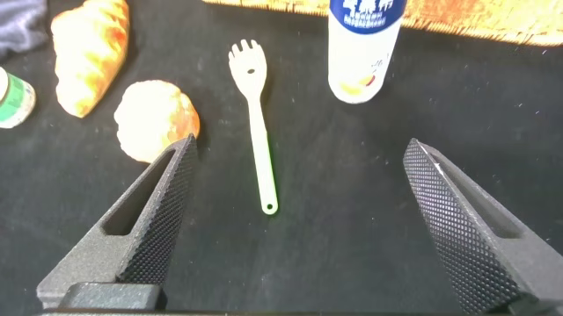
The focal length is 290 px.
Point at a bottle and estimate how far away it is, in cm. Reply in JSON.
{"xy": [364, 20], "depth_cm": 17.4}
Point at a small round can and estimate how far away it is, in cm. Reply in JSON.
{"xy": [16, 90], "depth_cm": 32.3}
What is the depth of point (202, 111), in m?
0.300
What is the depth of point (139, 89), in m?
0.265
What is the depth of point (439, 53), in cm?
27.4
